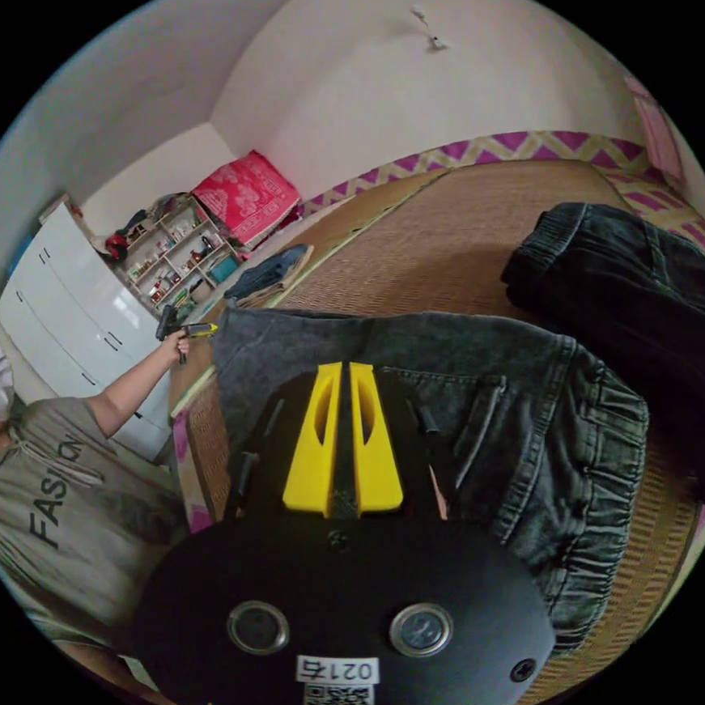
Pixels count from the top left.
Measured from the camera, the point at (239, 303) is 0.8 m away.
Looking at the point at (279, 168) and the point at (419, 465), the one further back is the point at (279, 168).
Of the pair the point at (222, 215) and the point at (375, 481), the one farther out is the point at (222, 215).
